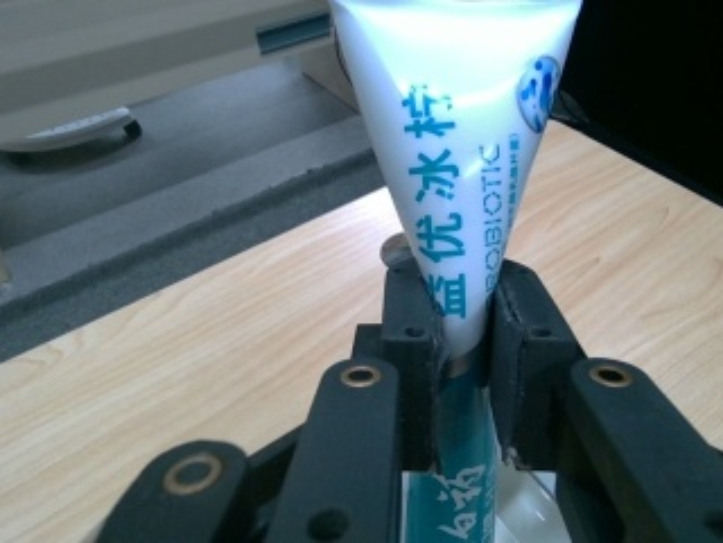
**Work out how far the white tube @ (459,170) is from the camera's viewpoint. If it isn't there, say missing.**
Around 0.075 m

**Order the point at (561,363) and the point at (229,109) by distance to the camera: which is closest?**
The point at (561,363)

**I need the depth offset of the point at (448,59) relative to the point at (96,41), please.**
Around -1.041 m

